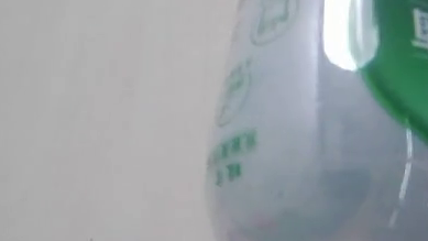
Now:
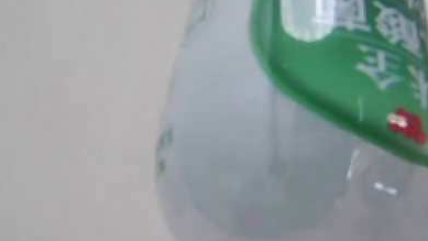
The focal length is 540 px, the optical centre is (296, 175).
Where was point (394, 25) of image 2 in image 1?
moved
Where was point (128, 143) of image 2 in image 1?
[74, 98]
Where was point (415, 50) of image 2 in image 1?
moved
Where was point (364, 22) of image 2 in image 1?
moved
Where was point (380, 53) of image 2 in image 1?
moved
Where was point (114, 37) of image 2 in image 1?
out of view
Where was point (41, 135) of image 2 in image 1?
out of view
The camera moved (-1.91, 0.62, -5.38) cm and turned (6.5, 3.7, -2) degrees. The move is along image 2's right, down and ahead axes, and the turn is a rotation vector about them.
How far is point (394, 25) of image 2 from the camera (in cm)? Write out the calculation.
Match in image 1: it moved, so can't triangulate
Depth by eye ≈ 10.0 cm
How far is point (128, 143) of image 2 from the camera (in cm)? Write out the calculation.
Match in image 1: (74, 98)
Lens distortion: small
With the camera's turn undone = (74, 98) rotated by (-6.5, -3.7, 2) degrees = (37, 150)
Shift in x = 37 - 128 = -91 px
Pixels from centre = 37 - 296 = -259 px
Depth = (focal length × move right - pixels from centre × move ahead) / shift = (540 × (-1.91) - (-259) × (-5.38)) / (-91) = (-1031.4 - 1393.42) / (-91) = -2424.82 / (-91) = 26.6 cm
